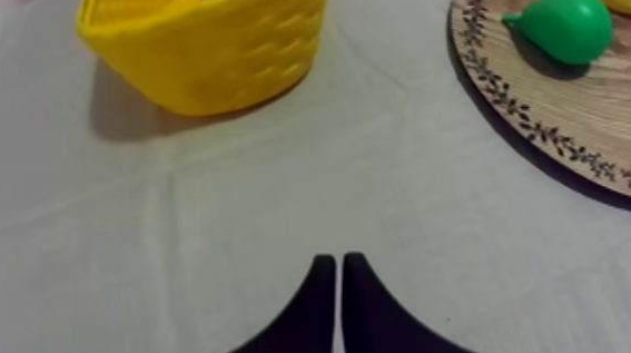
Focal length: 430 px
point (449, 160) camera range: 0.288m
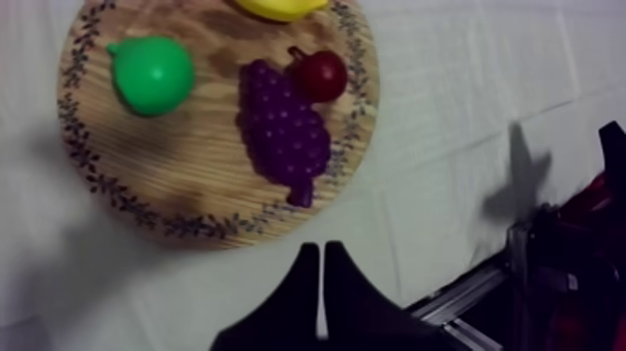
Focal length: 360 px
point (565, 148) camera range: 0.506m
